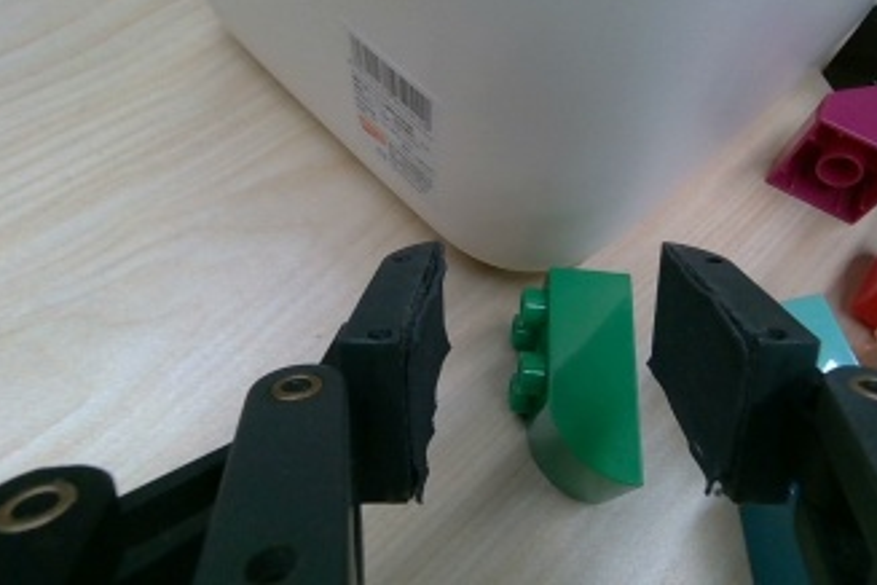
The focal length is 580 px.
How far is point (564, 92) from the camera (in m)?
0.099
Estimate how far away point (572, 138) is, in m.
0.109
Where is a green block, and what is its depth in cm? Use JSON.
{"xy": [572, 390], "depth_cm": 12.3}
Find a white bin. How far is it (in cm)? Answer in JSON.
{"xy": [529, 73], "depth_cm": 9.6}
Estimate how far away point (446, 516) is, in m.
0.136
